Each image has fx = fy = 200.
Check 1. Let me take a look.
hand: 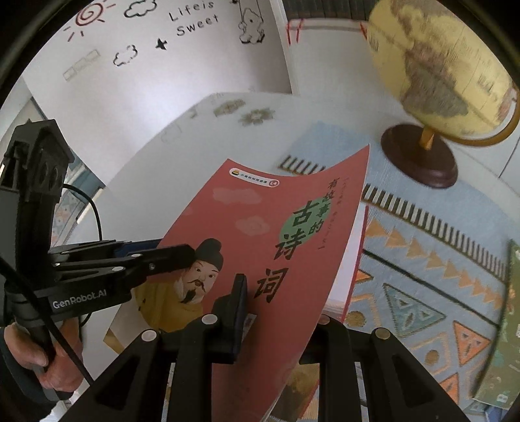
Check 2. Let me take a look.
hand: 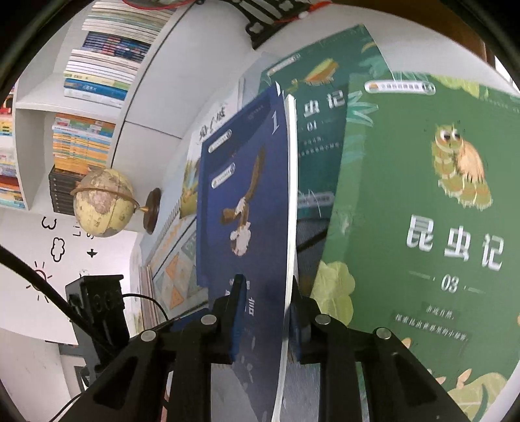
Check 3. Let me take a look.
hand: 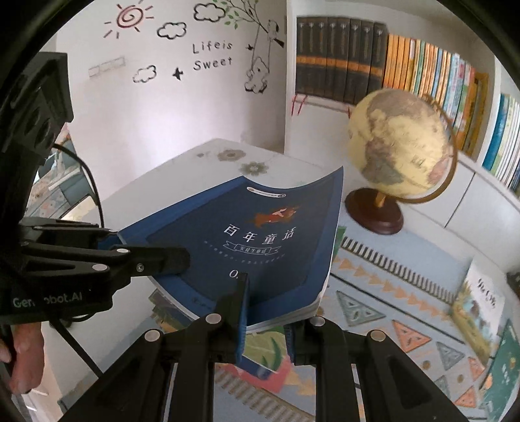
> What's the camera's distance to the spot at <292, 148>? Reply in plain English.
Around 20.7 in.
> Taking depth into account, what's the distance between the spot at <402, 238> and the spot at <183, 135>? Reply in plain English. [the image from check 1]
About 17.8 in, straight-line.
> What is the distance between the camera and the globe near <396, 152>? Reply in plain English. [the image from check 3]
Somewhere near 8.2 in.
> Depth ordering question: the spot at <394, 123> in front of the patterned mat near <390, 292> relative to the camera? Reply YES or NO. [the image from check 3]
YES.
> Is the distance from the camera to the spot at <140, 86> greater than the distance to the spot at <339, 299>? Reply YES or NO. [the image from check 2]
YES.
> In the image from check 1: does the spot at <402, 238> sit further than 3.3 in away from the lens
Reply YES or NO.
YES.
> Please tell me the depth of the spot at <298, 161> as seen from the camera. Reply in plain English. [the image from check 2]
Roughly 6.3 in.
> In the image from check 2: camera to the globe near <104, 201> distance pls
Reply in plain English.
Somewhere near 14.2 in.
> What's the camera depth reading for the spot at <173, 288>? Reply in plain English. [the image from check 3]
It's roughly 4.6 in from the lens.
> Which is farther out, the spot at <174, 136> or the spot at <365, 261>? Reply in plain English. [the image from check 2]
The spot at <174, 136>, I'd say.
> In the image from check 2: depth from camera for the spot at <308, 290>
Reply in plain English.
Around 5.6 in.
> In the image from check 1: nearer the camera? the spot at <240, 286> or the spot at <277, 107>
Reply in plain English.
the spot at <240, 286>
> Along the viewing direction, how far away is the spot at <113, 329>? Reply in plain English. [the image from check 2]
The depth is 5.8 in.
